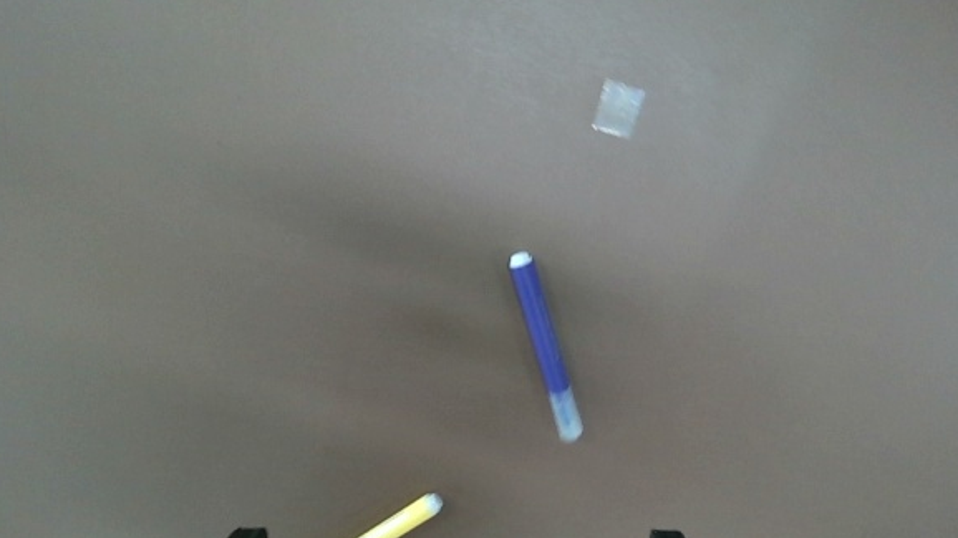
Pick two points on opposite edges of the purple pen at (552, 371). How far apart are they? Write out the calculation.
Real size ≈ 13.8 cm
Opposite edges: (518, 251), (573, 440)
Apparent size = sqrt((573 - 518)^2 + (440 - 251)^2) = 197 px
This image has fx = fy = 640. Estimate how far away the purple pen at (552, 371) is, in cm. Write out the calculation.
Distance = focal length * real size / apparent size = 640 * 13.8 / 197 = 44.8 cm
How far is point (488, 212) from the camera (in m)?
0.411
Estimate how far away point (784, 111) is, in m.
0.388
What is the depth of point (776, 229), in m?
0.406
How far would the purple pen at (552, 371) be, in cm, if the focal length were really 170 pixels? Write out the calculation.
Distance = focal length * real size / apparent size = 170 * 13.8 / 197 = 11.9 cm
